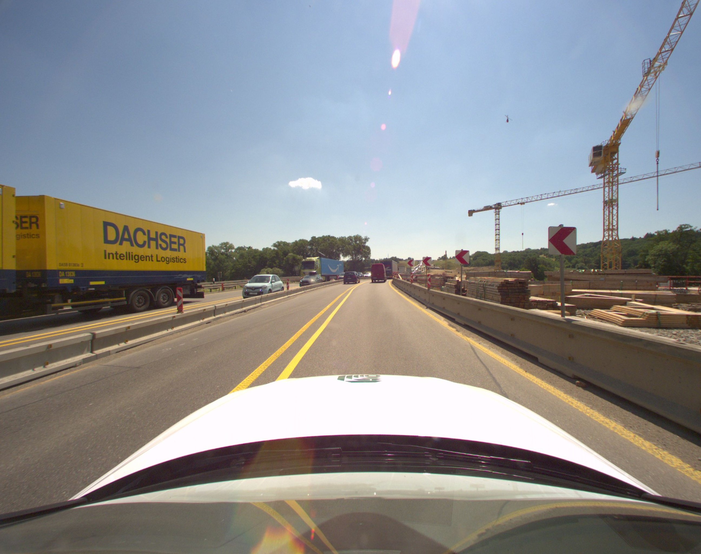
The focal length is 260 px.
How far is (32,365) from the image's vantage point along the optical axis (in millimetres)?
3948

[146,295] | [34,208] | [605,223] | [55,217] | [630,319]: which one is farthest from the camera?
[605,223]

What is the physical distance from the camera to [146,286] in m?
12.5

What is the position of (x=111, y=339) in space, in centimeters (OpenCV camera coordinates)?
(-483, 125, 519)

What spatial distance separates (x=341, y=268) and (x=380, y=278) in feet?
64.1

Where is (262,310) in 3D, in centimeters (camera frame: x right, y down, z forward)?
(-409, 151, 1154)

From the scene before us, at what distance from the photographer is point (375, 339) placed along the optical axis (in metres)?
6.33

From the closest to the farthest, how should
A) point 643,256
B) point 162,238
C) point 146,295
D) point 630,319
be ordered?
1. point 630,319
2. point 146,295
3. point 162,238
4. point 643,256

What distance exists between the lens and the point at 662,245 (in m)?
68.2

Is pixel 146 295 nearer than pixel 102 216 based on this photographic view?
No

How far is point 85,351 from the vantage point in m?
4.69

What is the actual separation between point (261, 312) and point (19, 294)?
756 cm

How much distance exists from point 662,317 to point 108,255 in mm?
19881

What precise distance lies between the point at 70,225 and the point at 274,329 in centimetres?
768

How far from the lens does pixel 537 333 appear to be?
468 cm

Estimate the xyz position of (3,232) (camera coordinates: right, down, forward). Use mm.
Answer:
(-9219, -1119, 6874)

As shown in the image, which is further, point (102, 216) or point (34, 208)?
point (102, 216)

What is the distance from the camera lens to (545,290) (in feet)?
56.8

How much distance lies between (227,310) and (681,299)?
24.7 metres

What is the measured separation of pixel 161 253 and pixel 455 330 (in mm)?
13095

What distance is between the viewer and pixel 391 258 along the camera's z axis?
5664 centimetres

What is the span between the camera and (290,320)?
8.77 m

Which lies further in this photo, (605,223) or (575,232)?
(605,223)
